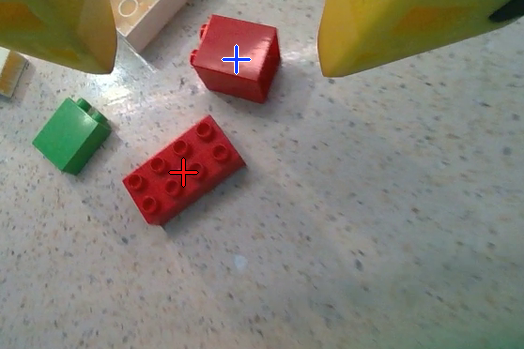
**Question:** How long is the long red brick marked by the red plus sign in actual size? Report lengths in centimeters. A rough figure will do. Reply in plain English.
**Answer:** It's 6 centimeters long.

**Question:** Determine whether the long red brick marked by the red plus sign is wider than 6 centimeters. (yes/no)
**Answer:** no

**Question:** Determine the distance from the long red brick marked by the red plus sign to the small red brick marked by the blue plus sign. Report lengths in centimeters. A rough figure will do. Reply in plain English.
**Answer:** Estimated: 7 centimeters.

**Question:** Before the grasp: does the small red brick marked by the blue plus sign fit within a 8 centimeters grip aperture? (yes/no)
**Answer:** yes

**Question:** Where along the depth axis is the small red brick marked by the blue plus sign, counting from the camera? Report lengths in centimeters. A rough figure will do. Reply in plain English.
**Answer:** Its depth is about 19 centimeters.

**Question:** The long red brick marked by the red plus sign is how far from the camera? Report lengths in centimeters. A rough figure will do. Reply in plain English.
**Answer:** Approximately 20 centimeters.

